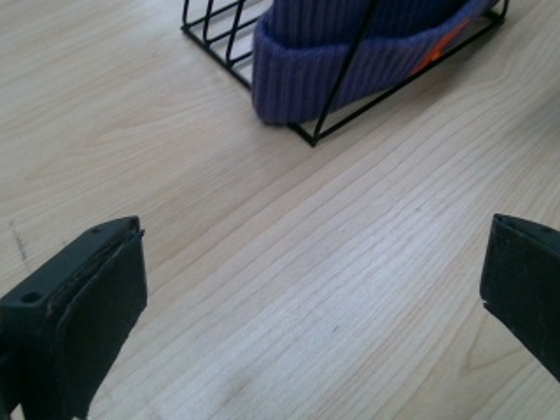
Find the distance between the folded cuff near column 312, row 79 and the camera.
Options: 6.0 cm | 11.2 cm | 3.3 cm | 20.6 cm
20.6 cm
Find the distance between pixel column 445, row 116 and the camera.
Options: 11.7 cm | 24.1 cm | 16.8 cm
24.1 cm
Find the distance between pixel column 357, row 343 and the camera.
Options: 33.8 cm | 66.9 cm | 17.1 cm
17.1 cm
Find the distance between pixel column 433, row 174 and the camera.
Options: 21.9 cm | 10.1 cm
21.9 cm
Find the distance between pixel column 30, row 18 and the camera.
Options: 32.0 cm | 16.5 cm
32.0 cm
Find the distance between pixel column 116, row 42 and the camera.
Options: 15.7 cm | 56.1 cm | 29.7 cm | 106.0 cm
29.7 cm
